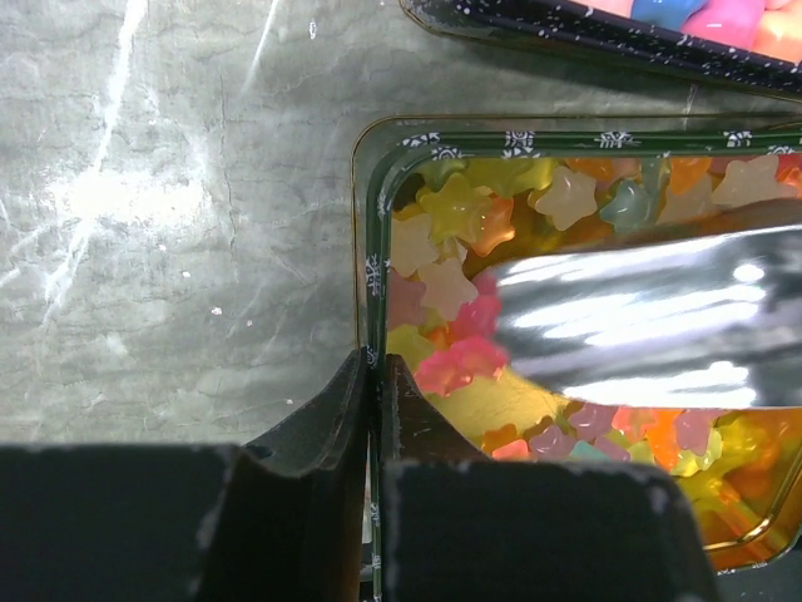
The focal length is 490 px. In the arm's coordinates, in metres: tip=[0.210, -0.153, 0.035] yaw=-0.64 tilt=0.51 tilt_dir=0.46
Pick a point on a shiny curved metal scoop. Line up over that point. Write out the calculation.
Shiny curved metal scoop: at (669, 322)
Going straight down, the gripper lands at: (363, 321)
Gap right in the picture ≈ 0.085 m
Gap up in the picture ≈ 0.013 m
Picture right, in the arm's axes = (cos(yaw), sin(yaw)) = (cos(-0.64), sin(-0.64)) = (0.802, -0.597)
Picture up, in the arm's axes = (-sin(yaw), cos(yaw)) = (0.597, 0.802)
Move = gap right × picture right + gap up × picture up = 0.085 × (0.802, -0.597) + 0.013 × (0.597, 0.802) = (0.076, -0.040) m
Target = tip + move = (0.210, -0.153) + (0.076, -0.040) = (0.286, -0.193) m
Distance to move = √(0.076² + (-0.040)²) = 0.086 m
Lined up to begin with (within 0.02 m)? 0.086 ≥ 0.02, so no
